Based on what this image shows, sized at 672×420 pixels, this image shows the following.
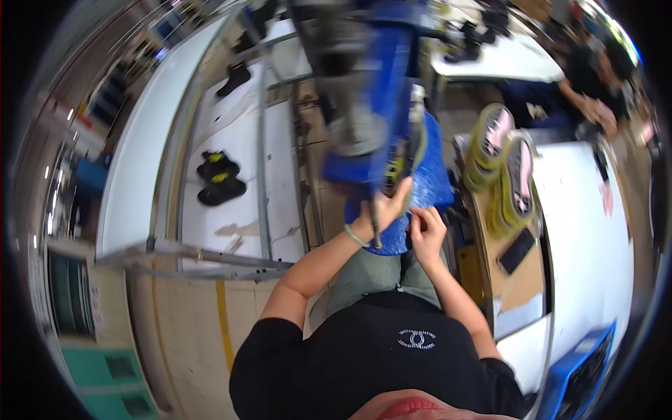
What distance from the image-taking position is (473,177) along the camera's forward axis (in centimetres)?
52.9

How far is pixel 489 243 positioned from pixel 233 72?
1381mm

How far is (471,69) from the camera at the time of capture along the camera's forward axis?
73.8 centimetres

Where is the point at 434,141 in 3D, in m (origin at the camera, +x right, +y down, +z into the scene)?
(0.250, -0.152, 0.516)

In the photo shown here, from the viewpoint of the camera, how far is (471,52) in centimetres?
71.5

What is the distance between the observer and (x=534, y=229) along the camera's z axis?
0.48 m

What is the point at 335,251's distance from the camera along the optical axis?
0.39m

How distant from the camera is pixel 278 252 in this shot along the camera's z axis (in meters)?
1.04

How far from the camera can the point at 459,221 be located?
1.11 meters

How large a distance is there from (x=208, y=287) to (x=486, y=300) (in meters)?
1.72

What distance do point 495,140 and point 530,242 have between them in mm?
343

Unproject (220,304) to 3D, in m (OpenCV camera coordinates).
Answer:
(-0.938, 0.831, 1.347)

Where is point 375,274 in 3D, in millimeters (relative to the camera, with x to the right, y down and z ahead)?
(96, 203, 546)

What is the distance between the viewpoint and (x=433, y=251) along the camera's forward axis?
1.255ft

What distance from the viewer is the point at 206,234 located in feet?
2.32
